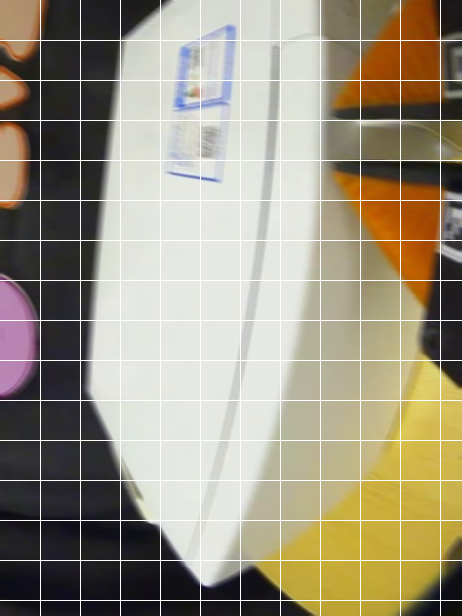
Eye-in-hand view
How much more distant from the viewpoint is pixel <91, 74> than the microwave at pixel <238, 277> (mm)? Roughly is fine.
~250 mm

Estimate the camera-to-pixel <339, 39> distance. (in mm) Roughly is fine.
~124 mm

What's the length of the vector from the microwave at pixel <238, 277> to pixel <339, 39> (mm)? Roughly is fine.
~113 mm

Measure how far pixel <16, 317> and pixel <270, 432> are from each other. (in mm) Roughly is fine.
~536 mm

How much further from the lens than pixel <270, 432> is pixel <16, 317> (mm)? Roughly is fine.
~365 mm

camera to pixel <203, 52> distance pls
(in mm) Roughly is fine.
~175 mm

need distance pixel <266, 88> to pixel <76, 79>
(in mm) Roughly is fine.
~430 mm

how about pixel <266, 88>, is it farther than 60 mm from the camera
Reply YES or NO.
YES

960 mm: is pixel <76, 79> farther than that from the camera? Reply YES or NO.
NO

